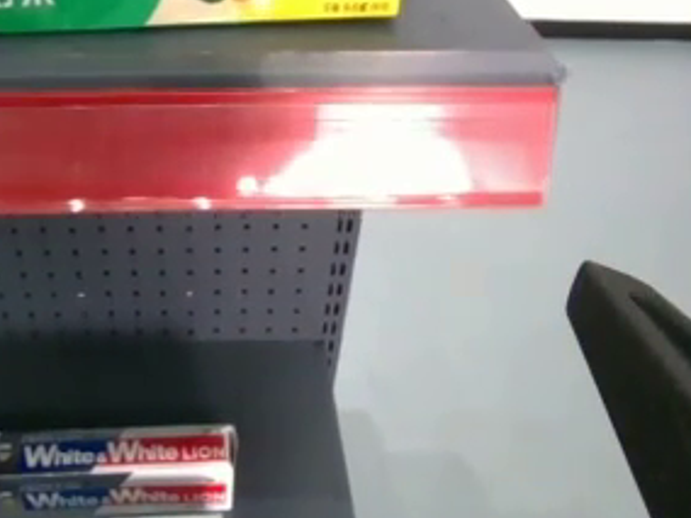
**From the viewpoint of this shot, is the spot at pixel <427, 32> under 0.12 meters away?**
No

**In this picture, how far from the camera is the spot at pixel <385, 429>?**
Somewhere near 122.5 centimeters.

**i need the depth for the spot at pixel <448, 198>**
Estimated at 28.8 centimeters.

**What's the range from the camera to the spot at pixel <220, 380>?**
The spot at pixel <220, 380> sits about 67.4 centimeters away.

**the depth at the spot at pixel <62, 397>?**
Somewhere near 63.8 centimeters.

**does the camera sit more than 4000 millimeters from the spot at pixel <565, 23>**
No

